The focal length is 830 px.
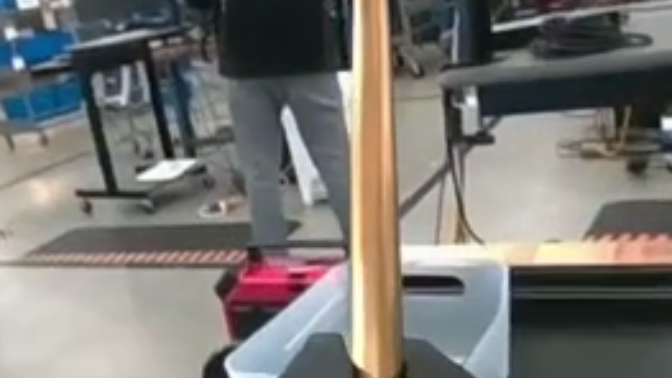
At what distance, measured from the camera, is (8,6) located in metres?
5.482

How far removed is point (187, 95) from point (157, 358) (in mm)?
2505

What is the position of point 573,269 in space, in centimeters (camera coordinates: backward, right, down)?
(-72.3, 20.4, 7.0)

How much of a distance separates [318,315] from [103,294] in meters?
2.897

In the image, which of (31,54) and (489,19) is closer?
(489,19)

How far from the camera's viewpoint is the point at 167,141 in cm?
480.0

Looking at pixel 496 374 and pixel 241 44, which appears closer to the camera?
pixel 496 374

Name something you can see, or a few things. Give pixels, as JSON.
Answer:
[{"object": "gold spoon", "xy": [369, 93]}]

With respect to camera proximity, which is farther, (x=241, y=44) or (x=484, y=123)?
(x=241, y=44)

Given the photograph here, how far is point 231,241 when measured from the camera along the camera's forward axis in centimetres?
367.2

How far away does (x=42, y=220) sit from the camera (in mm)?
4568

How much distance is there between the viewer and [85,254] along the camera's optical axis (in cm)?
384.2

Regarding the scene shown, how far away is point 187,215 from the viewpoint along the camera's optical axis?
4.141 metres

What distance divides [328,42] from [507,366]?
7.664ft

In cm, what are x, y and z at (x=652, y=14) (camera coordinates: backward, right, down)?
(-124.1, 46.0, -25.4)

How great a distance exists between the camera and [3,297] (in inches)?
137.50

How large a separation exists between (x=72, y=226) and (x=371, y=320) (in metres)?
4.500

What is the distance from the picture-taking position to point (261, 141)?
3.089 metres
